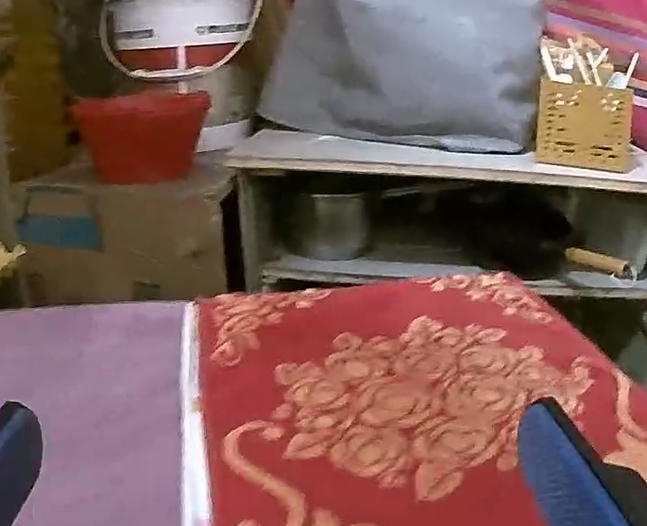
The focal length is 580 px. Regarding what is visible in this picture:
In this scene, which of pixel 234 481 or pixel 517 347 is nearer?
pixel 234 481

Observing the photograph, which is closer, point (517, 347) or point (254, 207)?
point (517, 347)

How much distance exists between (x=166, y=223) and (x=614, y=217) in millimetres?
732

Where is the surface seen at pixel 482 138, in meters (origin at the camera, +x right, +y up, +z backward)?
(0.255, 0.197, -0.896)

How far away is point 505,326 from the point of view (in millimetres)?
502

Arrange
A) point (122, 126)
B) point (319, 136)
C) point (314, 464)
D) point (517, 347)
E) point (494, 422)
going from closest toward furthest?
point (314, 464) → point (494, 422) → point (517, 347) → point (122, 126) → point (319, 136)

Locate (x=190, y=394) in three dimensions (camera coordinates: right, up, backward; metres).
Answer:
(-0.096, -0.096, -0.411)

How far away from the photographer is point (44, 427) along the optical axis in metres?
0.365

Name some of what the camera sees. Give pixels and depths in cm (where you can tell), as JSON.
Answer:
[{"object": "red patterned cloth", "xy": [418, 494], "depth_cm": 32.5}, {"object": "grey bag", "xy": [400, 41], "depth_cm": 86.7}, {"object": "purple cloth", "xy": [50, 428]}]

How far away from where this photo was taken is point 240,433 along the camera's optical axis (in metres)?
0.375

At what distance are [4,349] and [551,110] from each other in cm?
78.6

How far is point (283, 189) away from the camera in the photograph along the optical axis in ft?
3.266

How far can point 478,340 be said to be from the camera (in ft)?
1.594

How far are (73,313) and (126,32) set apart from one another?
2.215 feet

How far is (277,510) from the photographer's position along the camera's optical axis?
31.1cm

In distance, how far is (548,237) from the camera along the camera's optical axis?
90.9cm

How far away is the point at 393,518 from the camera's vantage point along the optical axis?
1.004 ft

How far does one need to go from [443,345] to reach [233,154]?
1.772 feet
